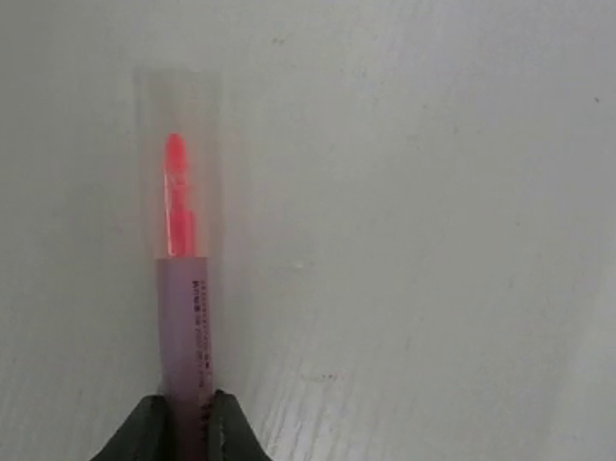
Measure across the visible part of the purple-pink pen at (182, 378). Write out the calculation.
Actual size: about 1.0 cm
Edge pixels: (163, 379), (211, 377)
Apparent size = sqrt((211 - 163)^2 + (379 - 377)^2) = 48 px
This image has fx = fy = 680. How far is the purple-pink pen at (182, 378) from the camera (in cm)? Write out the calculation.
Distance from the camera = focal length * actual size / apparent size = 680 * 1.0 / 48 = 14.2 cm
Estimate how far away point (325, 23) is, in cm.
15.1
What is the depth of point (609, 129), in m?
0.163
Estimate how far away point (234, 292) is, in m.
0.153
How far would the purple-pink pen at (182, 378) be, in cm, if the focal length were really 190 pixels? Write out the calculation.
Distance from the camera = focal length * actual size / apparent size = 190 * 1.0 / 48 = 4.0 cm
